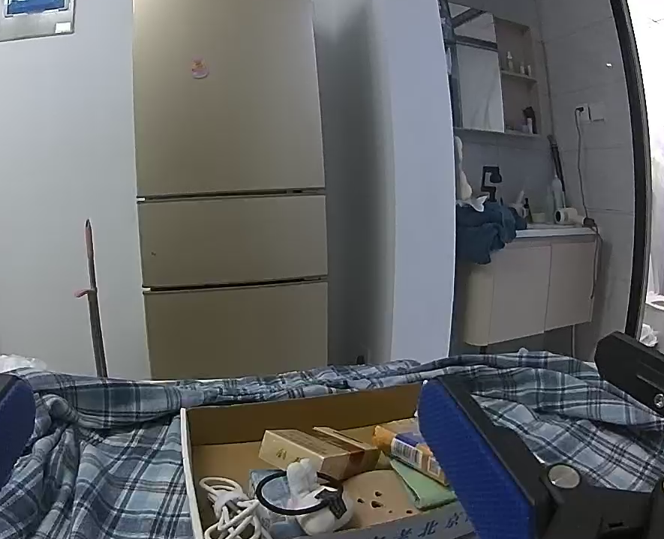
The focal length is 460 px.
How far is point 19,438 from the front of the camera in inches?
3.45

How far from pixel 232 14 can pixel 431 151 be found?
761 millimetres

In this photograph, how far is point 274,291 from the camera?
129.2cm

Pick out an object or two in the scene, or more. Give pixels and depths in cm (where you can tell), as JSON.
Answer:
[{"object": "white cable", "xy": [228, 510]}, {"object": "black hair tie", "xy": [287, 490]}, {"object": "gold refrigerator", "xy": [228, 157], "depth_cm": 119.7}]

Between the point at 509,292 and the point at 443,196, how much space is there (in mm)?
468

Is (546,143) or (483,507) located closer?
(483,507)

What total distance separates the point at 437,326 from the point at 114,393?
1314 millimetres

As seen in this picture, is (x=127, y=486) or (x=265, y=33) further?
(x=265, y=33)

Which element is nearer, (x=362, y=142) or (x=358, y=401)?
(x=358, y=401)

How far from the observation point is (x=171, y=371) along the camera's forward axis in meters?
1.230

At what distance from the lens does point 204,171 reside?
118.0 cm

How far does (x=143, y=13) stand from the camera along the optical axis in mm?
1050

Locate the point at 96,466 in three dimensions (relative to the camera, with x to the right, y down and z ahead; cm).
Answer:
(-18.0, 16.4, 31.2)

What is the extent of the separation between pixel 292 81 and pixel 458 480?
4.179ft

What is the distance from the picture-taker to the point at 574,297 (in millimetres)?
1807

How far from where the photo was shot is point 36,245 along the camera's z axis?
1475 millimetres

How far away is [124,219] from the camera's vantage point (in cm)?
157.8

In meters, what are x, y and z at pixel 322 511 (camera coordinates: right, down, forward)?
(0.001, 0.139, 0.241)
